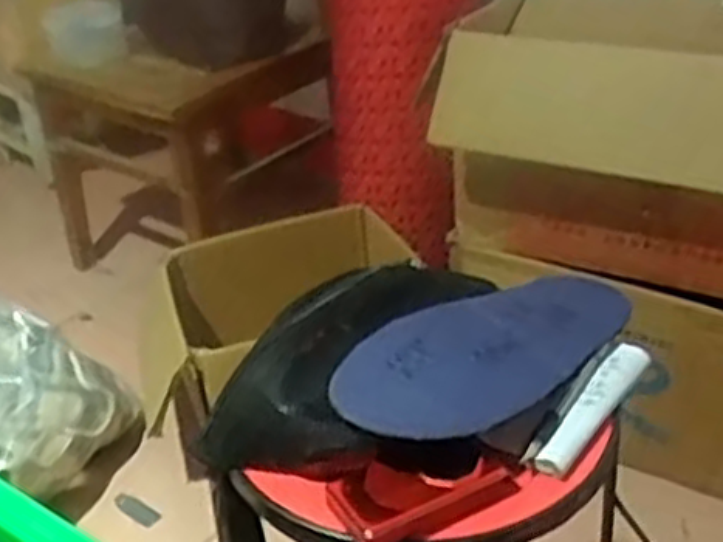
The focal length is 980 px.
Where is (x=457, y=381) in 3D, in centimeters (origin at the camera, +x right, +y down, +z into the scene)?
(6.4, 7.4, 65.1)

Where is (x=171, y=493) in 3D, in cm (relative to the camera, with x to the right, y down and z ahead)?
(-25.2, 29.4, 129.1)

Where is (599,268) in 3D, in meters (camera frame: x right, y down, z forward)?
(0.298, -0.003, 1.221)

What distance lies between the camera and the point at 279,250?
1536 millimetres

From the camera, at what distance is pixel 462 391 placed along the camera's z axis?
643mm

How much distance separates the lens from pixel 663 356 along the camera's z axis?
119.5cm

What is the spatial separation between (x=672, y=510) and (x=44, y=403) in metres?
0.836

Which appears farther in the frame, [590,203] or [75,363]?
[75,363]

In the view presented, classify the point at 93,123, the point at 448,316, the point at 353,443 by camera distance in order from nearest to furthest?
the point at 353,443 → the point at 448,316 → the point at 93,123

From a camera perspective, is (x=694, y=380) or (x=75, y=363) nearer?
(x=694, y=380)

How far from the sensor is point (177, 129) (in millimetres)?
1513

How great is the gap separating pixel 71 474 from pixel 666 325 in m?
0.803

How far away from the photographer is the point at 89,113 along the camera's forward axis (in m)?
1.713

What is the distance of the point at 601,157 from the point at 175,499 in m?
0.740

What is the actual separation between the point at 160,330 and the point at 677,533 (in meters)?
0.726

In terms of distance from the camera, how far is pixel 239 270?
155.5cm

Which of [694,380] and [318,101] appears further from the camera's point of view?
[318,101]

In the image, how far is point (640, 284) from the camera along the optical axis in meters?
1.205

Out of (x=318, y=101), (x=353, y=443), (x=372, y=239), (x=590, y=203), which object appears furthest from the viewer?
(x=318, y=101)

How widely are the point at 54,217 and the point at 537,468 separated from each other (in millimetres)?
1563

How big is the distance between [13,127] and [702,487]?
1.766m

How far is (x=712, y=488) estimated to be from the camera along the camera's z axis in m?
1.224

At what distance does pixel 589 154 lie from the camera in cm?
135.6
